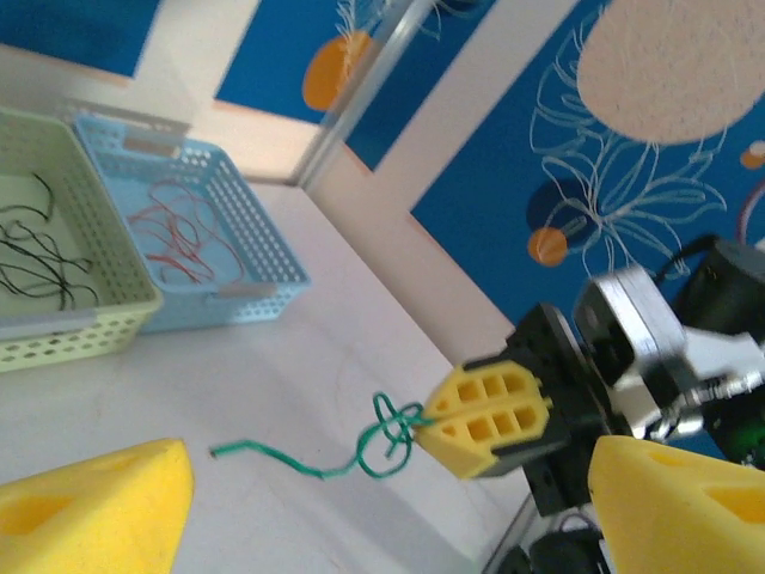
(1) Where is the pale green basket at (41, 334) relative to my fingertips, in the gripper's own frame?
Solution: 279 mm to the left, 125 mm down, 250 mm forward.
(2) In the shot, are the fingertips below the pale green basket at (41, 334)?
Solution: Yes.
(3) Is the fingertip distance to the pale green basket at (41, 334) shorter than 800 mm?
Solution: Yes.
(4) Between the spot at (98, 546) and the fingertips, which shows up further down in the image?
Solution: The spot at (98, 546).
